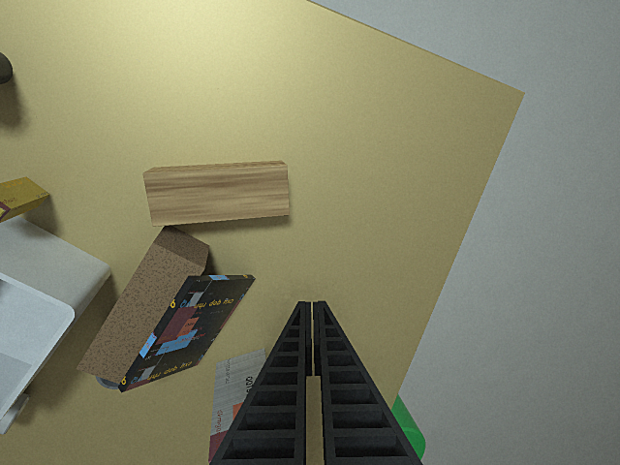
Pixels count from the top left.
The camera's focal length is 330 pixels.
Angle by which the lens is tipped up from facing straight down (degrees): 22
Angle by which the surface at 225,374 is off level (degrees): 90
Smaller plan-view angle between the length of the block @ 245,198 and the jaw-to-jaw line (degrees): 1
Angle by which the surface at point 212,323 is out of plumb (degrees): 43
